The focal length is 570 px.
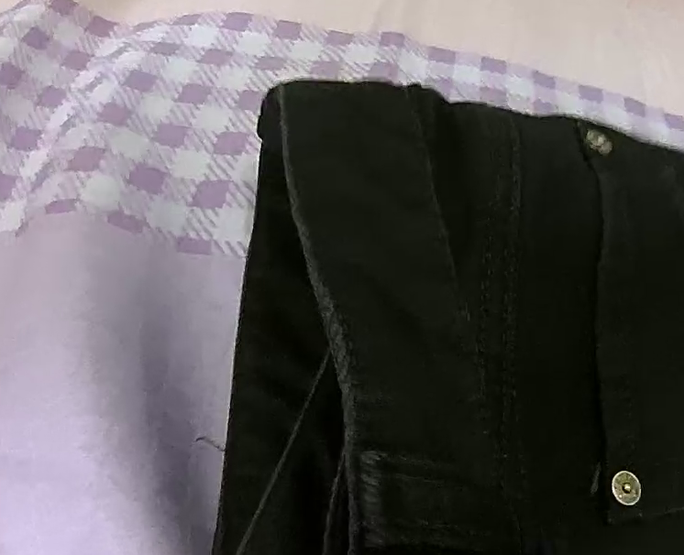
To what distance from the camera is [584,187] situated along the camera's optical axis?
176 mm

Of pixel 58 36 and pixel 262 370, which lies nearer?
pixel 262 370

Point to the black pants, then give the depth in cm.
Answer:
[649,351], 15.2 cm

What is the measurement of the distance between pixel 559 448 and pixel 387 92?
0.119m

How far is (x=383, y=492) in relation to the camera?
9.2cm

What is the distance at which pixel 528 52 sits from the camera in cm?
26.6

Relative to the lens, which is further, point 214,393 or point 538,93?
point 538,93

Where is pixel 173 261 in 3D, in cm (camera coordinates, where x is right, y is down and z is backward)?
(-5.7, -0.7, -18.4)

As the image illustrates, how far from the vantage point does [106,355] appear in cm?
15.3

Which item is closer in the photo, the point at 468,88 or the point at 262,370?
the point at 262,370

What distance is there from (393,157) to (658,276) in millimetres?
95

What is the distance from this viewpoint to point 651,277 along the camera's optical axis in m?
0.163

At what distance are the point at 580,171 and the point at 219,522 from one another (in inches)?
6.21

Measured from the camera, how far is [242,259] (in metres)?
0.187

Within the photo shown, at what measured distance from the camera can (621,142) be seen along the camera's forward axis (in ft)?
0.629

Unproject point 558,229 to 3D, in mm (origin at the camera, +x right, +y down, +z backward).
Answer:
(67, -17, -167)

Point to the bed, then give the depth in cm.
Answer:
[7,360], 15.6 cm

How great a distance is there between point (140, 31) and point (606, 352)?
252 millimetres

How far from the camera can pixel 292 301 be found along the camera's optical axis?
0.168 m
